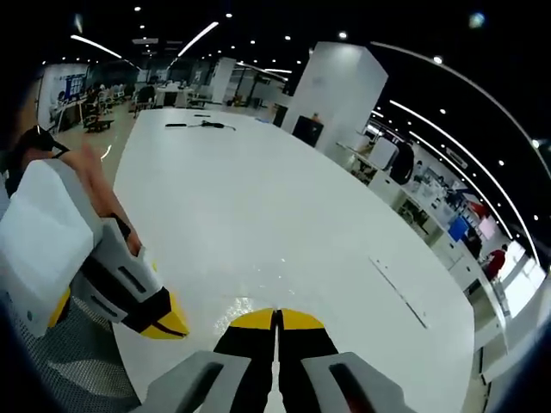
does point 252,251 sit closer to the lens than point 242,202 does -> Yes
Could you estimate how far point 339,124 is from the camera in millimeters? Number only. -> 2246
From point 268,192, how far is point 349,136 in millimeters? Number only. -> 2346
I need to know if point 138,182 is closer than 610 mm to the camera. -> Yes
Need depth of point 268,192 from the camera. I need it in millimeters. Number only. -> 531
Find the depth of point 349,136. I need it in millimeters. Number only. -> 2284
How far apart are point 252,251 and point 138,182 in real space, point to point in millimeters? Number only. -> 346
